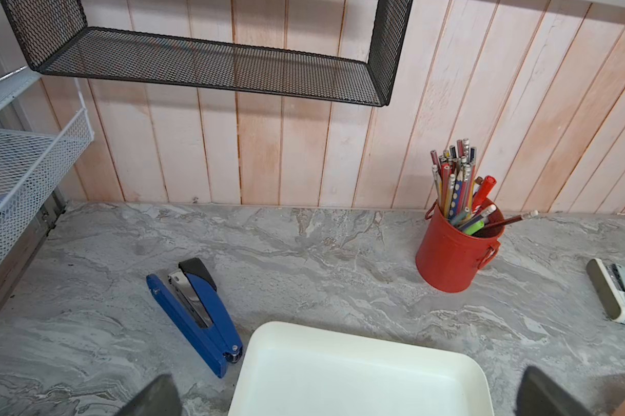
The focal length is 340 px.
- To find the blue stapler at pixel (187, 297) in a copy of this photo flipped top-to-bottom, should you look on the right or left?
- left
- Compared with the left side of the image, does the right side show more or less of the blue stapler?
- less
